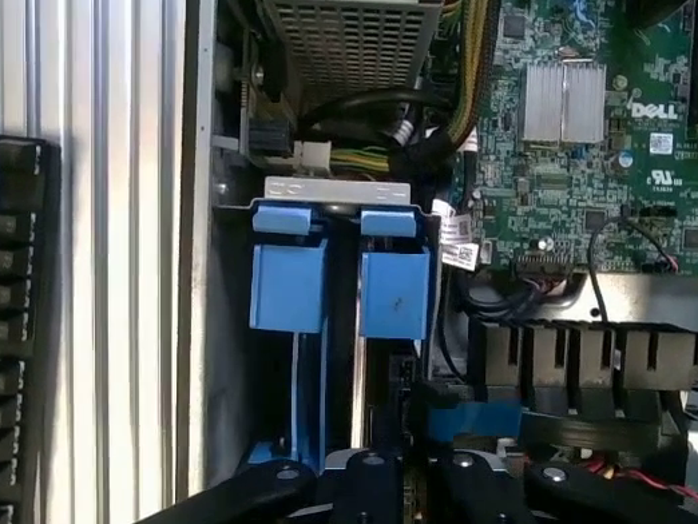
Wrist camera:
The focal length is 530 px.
Is the distance from the camera to point column 332, row 189 smaller than the distance from the camera to point column 424, row 146? Yes.
dist the disk at pixel column 393, row 288 to point column 332, row 189, in cm? About 3.6 cm.
What distance separates the disk at pixel column 393, row 288 from the camera, in cm? About 16.1 cm.
Given point column 653, row 412 and point column 500, row 193, return the one closer to the camera. Point column 653, row 412.
From this vantage point, how far off is point column 622, row 407, in cm? About 22.5 cm.
how much farther is point column 313, row 423 compared to point column 341, row 201
[cm] About 4.1 cm.
